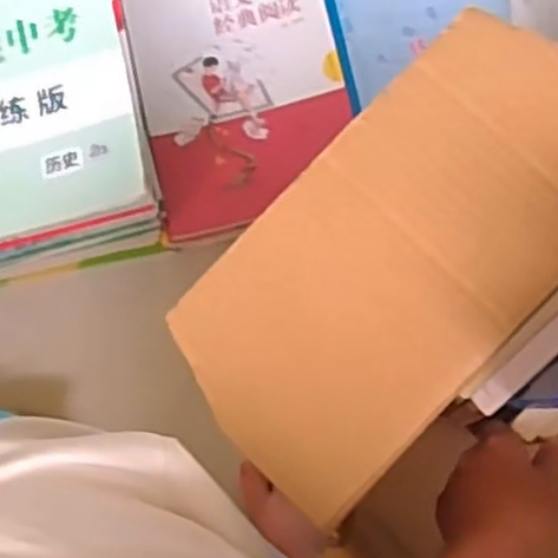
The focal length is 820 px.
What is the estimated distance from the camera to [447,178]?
441mm

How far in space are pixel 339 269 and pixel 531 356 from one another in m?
0.15

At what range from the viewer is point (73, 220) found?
0.68 metres

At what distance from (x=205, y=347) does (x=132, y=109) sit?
0.972 ft

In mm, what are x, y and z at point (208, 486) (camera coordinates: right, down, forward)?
(-37, 109, 422)

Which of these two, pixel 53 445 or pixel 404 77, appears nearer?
pixel 53 445

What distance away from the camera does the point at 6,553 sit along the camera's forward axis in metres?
0.34

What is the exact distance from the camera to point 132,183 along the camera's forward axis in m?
0.67

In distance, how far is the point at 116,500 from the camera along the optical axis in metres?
0.38

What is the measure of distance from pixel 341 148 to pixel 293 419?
14.9 centimetres

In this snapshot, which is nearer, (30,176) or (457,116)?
(457,116)

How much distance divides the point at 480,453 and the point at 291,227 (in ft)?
0.59

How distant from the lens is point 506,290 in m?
0.43

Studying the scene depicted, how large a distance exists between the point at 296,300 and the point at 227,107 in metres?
0.38

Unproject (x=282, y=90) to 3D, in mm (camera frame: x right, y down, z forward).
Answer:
(3, -172, 763)

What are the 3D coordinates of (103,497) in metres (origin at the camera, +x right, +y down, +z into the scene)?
(-0.083, 0.104, 0.380)

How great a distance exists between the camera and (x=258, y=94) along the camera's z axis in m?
0.77

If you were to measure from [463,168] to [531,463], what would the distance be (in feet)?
0.61

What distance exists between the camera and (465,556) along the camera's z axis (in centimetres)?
40.1

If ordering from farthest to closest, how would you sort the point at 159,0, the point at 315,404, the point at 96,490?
the point at 159,0, the point at 315,404, the point at 96,490

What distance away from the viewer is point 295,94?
75.9cm

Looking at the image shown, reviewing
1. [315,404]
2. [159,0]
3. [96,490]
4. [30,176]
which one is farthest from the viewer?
[159,0]
